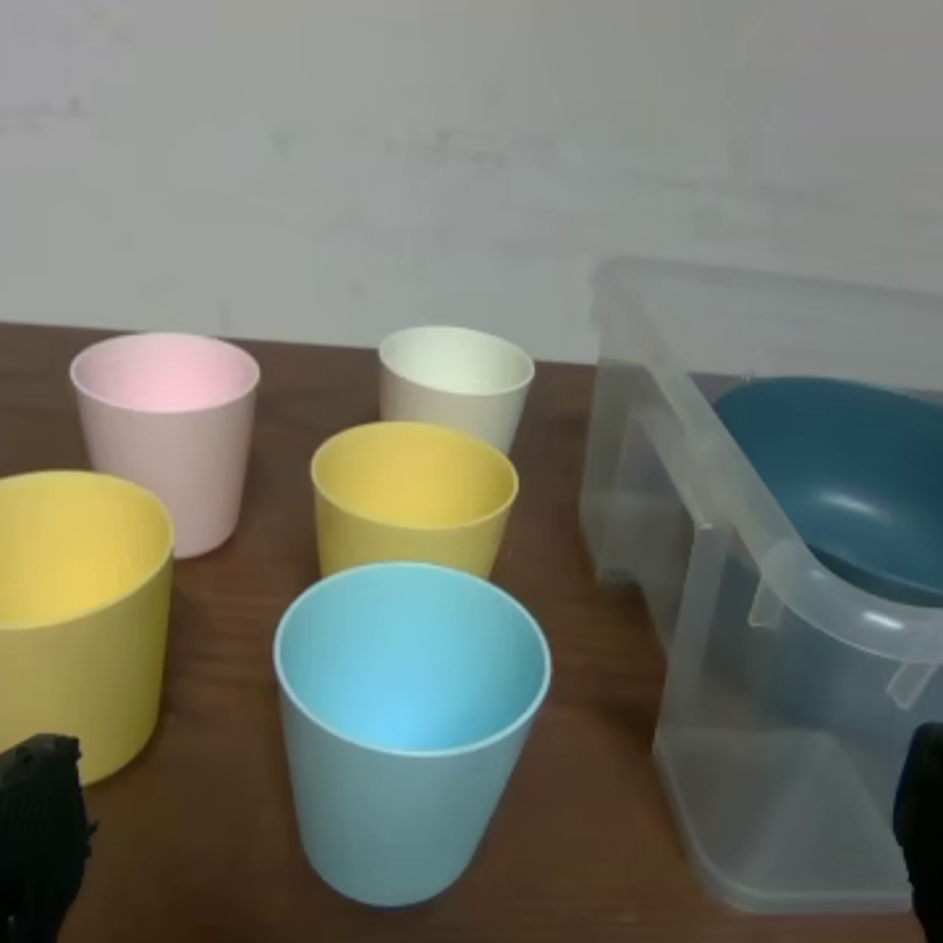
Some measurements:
<question>How far in the gripper's pointing direction does the blue cup near <412, 653> lie beyond the fingertips? Roughly is fine. Write numbers in words.</question>
<answer>six inches</answer>
<question>Should the hand be moved left or right to match up with the blue cup near <412, 653>?</question>
<answer>left</answer>
<question>Is the ribbed yellow cup near <35, 561> less than 4 inches away from the gripper tips or not?</question>
<answer>no</answer>
